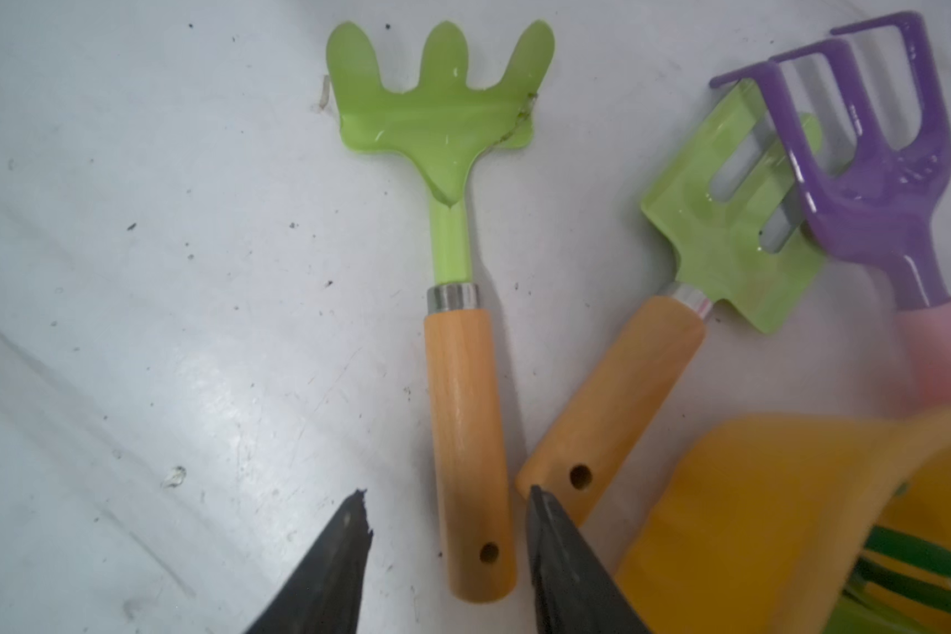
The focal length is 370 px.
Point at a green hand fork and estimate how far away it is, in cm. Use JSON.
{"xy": [440, 121], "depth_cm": 13.5}
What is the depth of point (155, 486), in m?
0.121
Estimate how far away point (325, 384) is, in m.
0.129
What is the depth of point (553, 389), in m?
0.137
